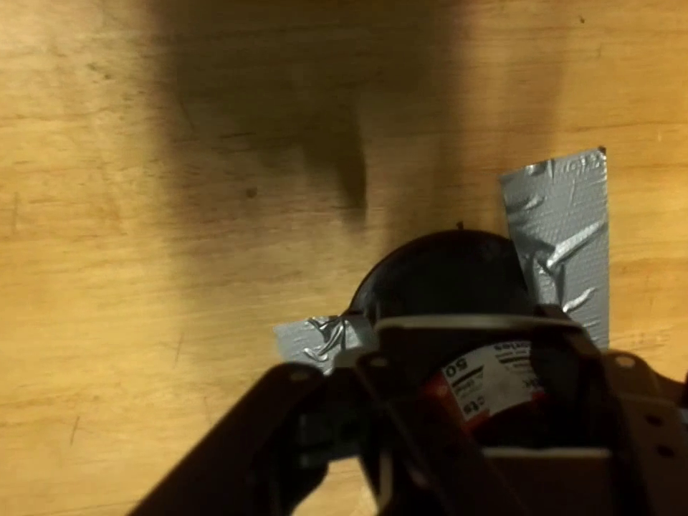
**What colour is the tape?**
The tape is silver-grey.

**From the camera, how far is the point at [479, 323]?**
15.9 centimeters.

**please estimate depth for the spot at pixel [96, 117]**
19.7 centimeters.

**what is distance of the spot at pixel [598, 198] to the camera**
22.9 centimeters.

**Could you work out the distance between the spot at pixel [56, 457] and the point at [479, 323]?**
22.5 centimeters.

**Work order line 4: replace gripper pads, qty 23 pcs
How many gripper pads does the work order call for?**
It calls for 23 pcs.

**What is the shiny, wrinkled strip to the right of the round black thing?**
It's a piece of duct tape.

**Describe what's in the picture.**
A dark gripper is over a round black object held to a wooden surface with tape, with a red and white printed label visible between the gripper parts.

